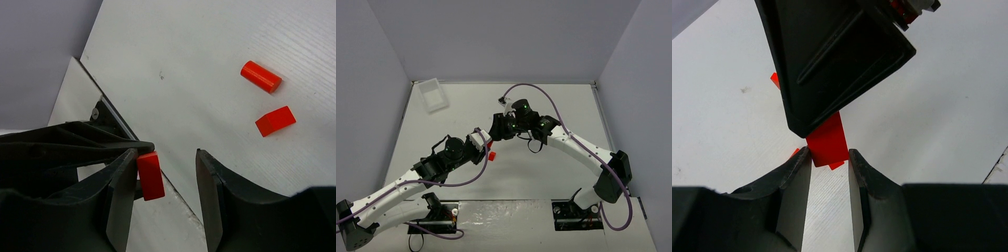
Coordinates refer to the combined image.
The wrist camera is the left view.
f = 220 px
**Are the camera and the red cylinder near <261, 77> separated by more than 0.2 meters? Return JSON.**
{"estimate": true}

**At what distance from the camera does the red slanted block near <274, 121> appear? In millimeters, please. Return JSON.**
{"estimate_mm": 290}

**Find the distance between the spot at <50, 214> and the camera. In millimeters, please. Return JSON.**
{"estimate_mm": 46}

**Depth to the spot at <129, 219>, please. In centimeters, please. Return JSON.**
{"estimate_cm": 12.2}

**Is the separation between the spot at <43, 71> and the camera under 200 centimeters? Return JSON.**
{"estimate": true}

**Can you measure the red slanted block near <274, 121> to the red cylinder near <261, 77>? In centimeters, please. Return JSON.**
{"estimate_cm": 6.1}

